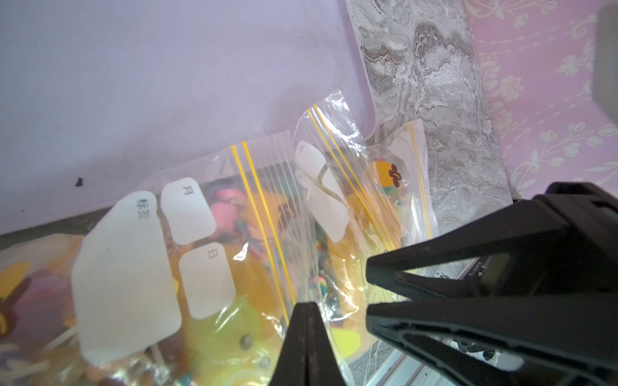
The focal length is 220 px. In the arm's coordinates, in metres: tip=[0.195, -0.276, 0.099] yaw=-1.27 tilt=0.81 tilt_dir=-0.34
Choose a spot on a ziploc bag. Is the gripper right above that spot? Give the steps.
Ziploc bag: pixel (363, 217)
Where the gripper would land: (247, 275)
Error right in the image ≈ 0.076 m
Error up in the image ≈ 0.040 m
Image right, in the arm's axes = (cos(yaw), sin(yaw)) = (cos(-1.27), sin(-1.27)) = (0.296, -0.955)
Image up, in the arm's axes = (-sin(yaw), cos(yaw)) = (0.955, 0.296)
Move = error right × image right + error up × image up = 0.076 × (0.296, -0.955) + 0.040 × (0.955, 0.296) = (0.061, -0.061) m
Target = tip + move = (0.195, -0.276) + (0.061, -0.061) = (0.256, -0.337) m
Distance to move = √(0.061² + (-0.061)²) = 0.086 m
Lined up (within 0.02 m)? 0.086 ≥ 0.02, so no
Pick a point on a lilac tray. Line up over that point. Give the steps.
Lilac tray: pixel (138, 85)
Where the gripper would land: (247, 275)
Error right in the image ≈ -0.078 m
Error up in the image ≈ 0.121 m
Image right, in the arm's axes = (cos(yaw), sin(yaw)) = (cos(-1.27), sin(-1.27)) = (0.296, -0.955)
Image up, in the arm's axes = (-sin(yaw), cos(yaw)) = (0.955, 0.296)
Move = error right × image right + error up × image up = -0.078 × (0.296, -0.955) + 0.121 × (0.955, 0.296) = (0.092, 0.110) m
Target = tip + move = (0.195, -0.276) + (0.092, 0.110) = (0.287, -0.166) m
Distance to move = √(0.092² + 0.110²) = 0.143 m
Lined up before moving (within 0.02 m)? 0.143 ≥ 0.02, so no
